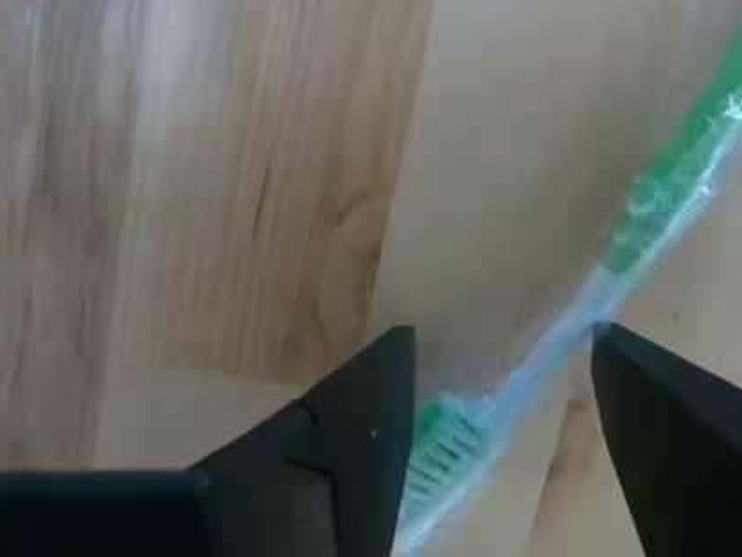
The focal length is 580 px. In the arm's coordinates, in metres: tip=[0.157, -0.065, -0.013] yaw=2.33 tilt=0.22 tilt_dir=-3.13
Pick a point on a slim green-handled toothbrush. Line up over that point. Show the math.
Slim green-handled toothbrush: pixel (462, 428)
Going straight down, the gripper lands at: (505, 333)
Error right in the image ≈ -0.008 m
Error up in the image ≈ -0.019 m
Image right, in the arm's axes = (cos(yaw), sin(yaw)) = (cos(2.33), sin(2.33)) = (-0.688, 0.725)
Image up, in the arm's axes = (-sin(yaw), cos(yaw)) = (-0.725, -0.688)
Move = error right · image right + error up · image up = -0.008 · (-0.688, 0.725) + (-0.019) · (-0.725, -0.688) = (0.019, 0.007) m
Target = tip + move = (0.157, -0.065) + (0.019, 0.007) = (0.176, -0.058) m
Distance to move = √(0.019² + 0.007²) = 0.02025 m
Lined up already (within 0.02 m)? 0.02025 ≥ 0.02, so no
